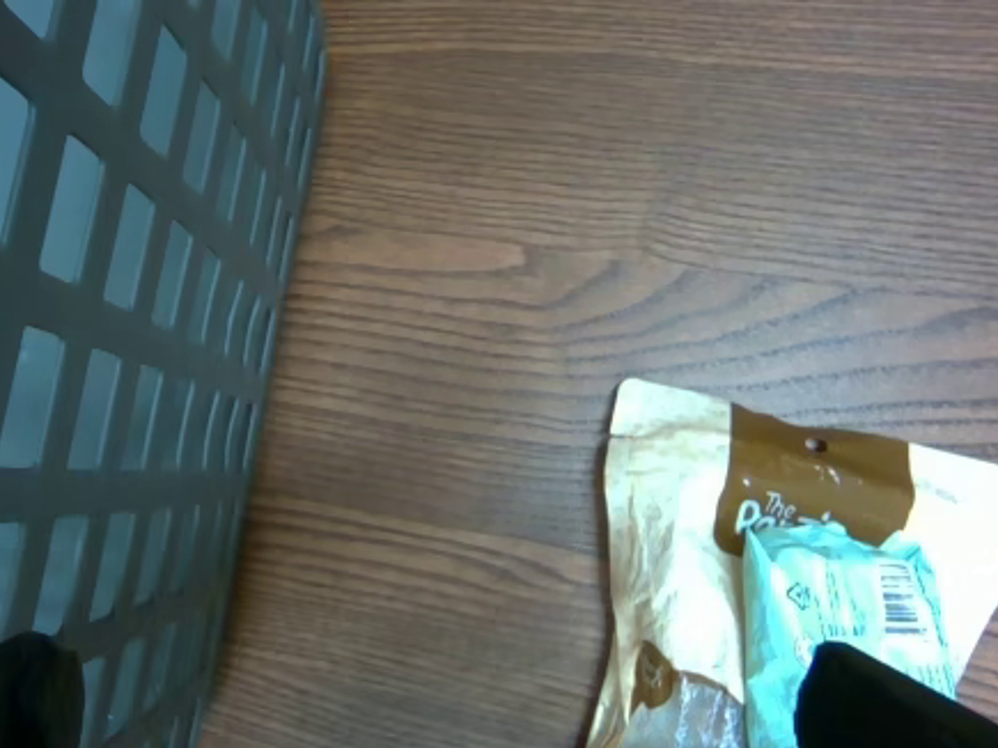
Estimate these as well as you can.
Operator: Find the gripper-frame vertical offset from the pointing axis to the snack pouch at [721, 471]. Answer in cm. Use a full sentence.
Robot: The gripper's vertical error to the snack pouch at [721, 471], expressed in its own frame, is 6.6 cm down.
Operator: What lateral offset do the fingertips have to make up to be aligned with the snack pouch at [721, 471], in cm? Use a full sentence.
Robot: To be in line with the snack pouch at [721, 471], the fingertips should slide 10.9 cm right.
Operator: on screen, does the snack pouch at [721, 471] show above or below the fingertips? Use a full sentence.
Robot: In the frame, the snack pouch at [721, 471] is above the fingertips.
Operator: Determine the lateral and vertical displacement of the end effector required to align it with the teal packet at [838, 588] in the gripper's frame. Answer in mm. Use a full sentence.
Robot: Aligning the claw with the teal packet at [838, 588] in the gripper's own frame takes 138 mm right and 88 mm down.
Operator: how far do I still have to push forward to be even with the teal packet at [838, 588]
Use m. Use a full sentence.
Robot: Projected onto the approach axis, the distance from the fingertips to the teal packet at [838, 588] comes to 0.125 m.
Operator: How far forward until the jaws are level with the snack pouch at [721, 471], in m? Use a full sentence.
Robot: For the fingertips to be even with the snack pouch at [721, 471], the arm must advance 0.165 m.
